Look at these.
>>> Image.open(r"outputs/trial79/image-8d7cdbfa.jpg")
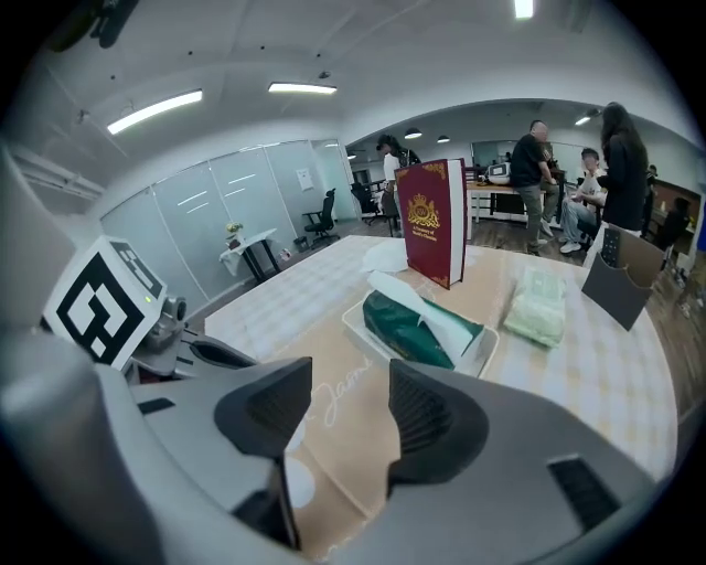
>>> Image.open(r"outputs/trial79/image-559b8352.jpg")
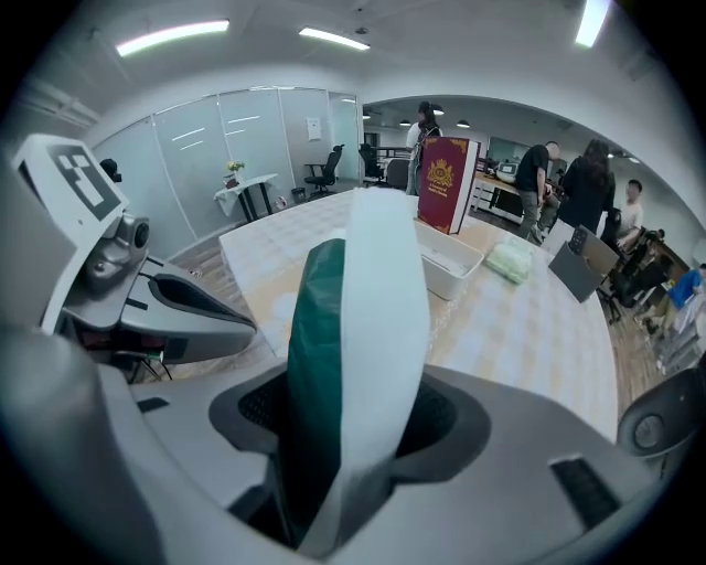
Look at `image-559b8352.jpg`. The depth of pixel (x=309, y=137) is 2752 mm.
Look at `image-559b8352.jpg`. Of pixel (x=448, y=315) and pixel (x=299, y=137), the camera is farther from pixel (x=299, y=137).
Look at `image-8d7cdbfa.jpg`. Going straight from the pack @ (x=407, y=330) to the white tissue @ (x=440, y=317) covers 43 mm.
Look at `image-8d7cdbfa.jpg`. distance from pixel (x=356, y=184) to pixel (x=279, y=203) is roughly 1847 mm
